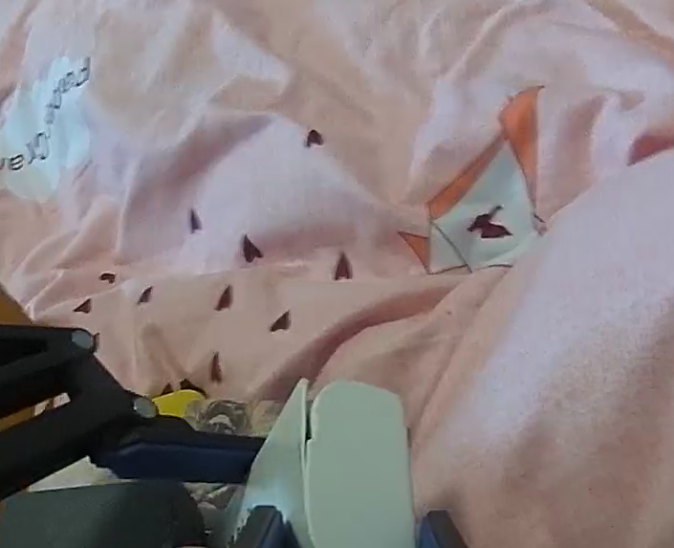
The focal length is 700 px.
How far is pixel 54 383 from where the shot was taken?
0.181 metres

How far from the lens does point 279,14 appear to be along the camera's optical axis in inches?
18.09

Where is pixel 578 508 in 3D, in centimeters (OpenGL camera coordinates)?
(6.2, -5.9, -16.7)

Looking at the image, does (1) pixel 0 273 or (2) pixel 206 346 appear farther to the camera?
(1) pixel 0 273

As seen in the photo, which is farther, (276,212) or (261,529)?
(276,212)

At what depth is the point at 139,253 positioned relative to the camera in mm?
439

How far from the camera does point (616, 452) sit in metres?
0.165

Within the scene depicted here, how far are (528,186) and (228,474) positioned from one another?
0.196m

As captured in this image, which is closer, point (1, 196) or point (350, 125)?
point (350, 125)

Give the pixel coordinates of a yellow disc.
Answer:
(174, 403)

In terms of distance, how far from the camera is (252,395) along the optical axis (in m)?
0.305

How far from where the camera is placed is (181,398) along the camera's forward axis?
0.321 meters

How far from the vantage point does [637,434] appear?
0.162m

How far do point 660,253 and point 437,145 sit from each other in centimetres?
17.7

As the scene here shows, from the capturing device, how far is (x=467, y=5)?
409mm

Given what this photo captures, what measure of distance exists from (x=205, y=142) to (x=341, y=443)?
0.288 m

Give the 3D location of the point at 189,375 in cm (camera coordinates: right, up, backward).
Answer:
(-7.0, -4.7, -33.0)

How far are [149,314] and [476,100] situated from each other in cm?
19.7
